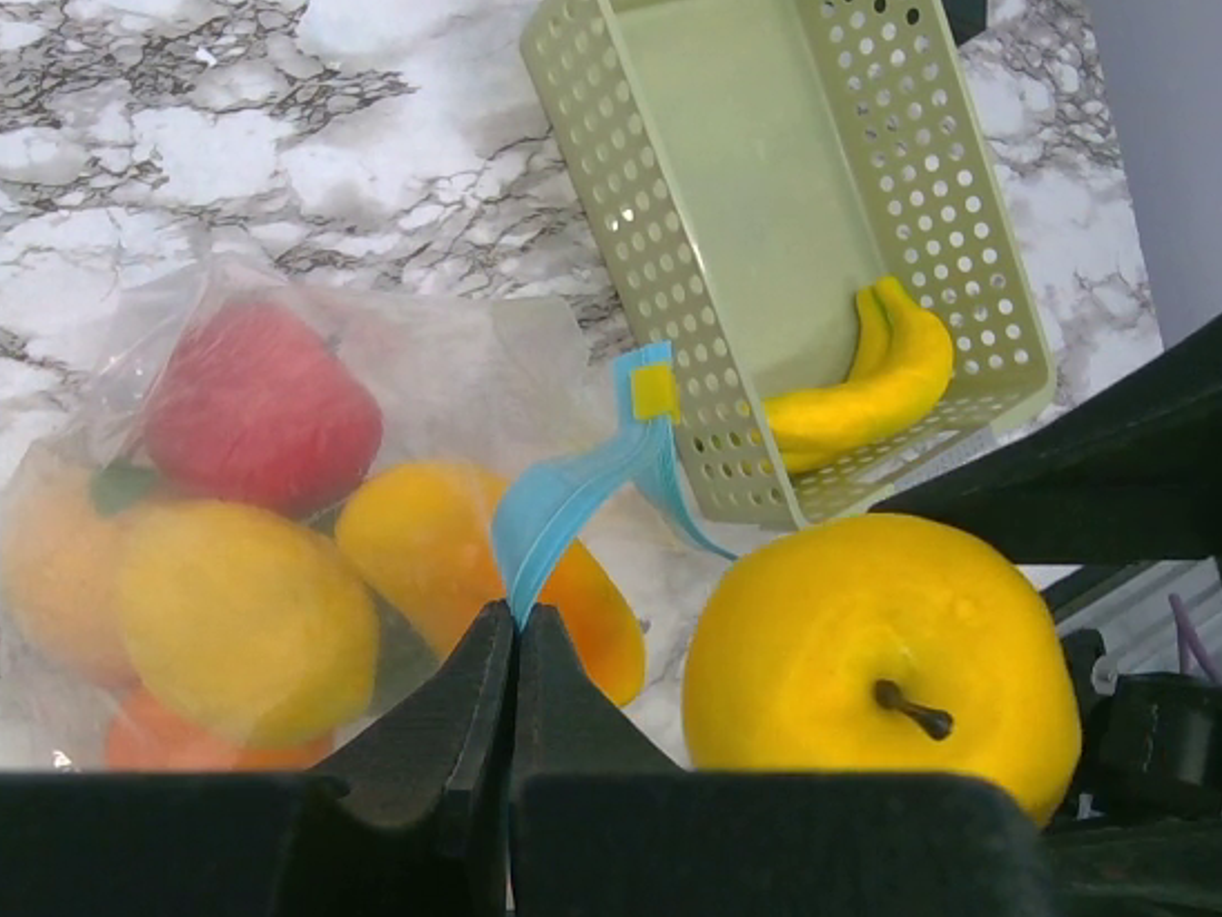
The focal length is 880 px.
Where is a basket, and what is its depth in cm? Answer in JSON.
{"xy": [770, 141], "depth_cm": 50.2}
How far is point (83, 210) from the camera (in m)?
0.347
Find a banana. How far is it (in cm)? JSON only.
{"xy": [819, 422], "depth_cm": 42.9}
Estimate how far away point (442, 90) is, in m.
0.417
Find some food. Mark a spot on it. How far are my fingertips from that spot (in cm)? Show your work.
Where the fingertips would meet: at (522, 621), depth: about 14.9 cm
Food: at (870, 634), depth: about 16.0 cm
Forward = object depth - fingertip depth = 16.0 - 14.9 = 1.1 cm
Right of the fingertips: about 6.3 cm
Down from the fingertips: about 0.4 cm
Distance = sqrt(forward^2 + right^2 + down^2) = sqrt(1.1^2 + 6.3^2 + 0.4^2) = 6.4 cm
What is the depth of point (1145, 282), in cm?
67.1
